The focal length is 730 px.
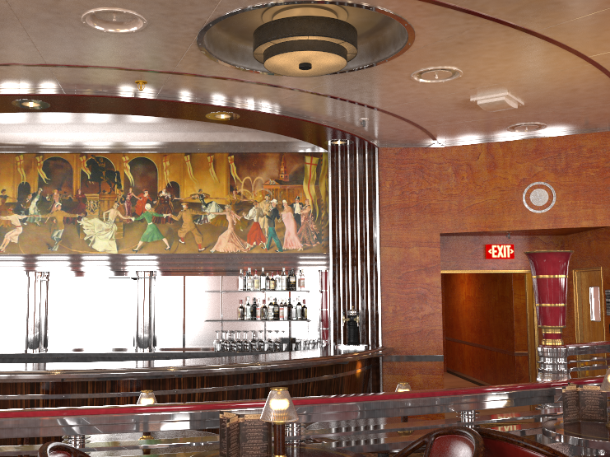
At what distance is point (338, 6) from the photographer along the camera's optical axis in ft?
17.8

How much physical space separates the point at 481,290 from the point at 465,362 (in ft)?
6.05

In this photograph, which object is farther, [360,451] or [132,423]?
[360,451]

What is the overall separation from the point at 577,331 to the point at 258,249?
423 centimetres

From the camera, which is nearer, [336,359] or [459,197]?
[336,359]

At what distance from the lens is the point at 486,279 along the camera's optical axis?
13.2 metres

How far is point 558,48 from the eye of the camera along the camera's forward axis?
5.85m

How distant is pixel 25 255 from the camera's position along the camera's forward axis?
9249mm

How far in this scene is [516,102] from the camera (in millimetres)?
7389

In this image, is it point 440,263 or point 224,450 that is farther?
point 440,263

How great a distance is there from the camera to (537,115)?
26.4 ft

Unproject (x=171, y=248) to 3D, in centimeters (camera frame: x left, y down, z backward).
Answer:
(173, 26, -942)

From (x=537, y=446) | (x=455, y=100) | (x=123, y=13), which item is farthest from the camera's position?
(x=455, y=100)

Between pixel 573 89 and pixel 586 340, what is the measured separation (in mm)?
3785

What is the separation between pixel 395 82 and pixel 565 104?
6.75ft

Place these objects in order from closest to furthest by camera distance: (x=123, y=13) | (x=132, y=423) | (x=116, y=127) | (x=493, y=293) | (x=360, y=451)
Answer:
1. (x=132, y=423)
2. (x=360, y=451)
3. (x=123, y=13)
4. (x=116, y=127)
5. (x=493, y=293)

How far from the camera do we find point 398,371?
30.0 ft

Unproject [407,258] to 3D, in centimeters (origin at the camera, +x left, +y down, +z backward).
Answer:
(-129, 37, -929)

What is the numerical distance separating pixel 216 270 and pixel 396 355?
2511mm

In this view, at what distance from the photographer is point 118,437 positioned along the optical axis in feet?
12.1

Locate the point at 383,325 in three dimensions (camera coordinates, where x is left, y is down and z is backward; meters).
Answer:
(-0.97, 1.21, -9.20)

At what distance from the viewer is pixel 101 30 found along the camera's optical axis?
5.21 meters

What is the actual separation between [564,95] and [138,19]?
429 centimetres
